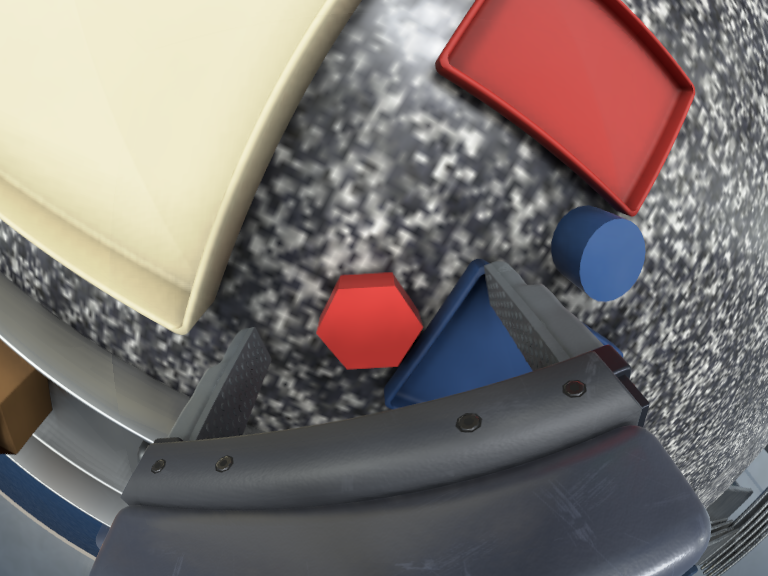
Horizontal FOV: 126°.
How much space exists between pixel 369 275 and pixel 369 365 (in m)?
0.04

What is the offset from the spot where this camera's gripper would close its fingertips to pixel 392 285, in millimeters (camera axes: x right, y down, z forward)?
(10, -14, -8)

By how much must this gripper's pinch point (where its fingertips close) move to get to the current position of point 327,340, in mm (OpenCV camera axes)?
(-20, 11, 1)

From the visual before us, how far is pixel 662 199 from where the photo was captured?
15.1 cm

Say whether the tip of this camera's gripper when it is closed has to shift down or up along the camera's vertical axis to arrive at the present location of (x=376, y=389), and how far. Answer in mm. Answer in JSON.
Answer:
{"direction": "down", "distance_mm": 44}

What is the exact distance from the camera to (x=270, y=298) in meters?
0.16

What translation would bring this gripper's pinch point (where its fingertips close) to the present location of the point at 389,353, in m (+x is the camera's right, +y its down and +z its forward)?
(0.008, 0.018, 0.005)

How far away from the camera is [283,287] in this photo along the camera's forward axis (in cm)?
16.2

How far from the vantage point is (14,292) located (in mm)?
144

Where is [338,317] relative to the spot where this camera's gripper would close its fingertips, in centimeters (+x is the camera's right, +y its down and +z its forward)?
(-1.4, 0.0, -0.4)

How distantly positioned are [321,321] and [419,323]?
4.4cm

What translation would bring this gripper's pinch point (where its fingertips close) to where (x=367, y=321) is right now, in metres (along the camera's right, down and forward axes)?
(-0.001, 0.002, -0.002)

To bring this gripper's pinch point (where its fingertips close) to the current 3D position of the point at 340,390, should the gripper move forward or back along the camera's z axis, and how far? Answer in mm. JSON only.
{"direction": "forward", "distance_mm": 33}

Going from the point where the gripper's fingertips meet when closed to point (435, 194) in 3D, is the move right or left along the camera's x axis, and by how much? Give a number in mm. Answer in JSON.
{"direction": "right", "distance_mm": 28}

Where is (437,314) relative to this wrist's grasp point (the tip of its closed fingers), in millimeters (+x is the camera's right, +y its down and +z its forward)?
(32, 0, 11)

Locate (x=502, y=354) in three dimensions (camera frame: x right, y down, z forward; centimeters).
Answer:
(6.4, 3.6, 18.0)

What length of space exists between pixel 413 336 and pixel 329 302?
0.134 feet

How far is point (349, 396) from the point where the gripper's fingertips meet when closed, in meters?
0.06

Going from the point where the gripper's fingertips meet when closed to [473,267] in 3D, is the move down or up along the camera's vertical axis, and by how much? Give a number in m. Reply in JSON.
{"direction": "up", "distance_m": 0.022}

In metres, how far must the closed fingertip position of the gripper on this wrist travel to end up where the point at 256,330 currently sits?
0.05
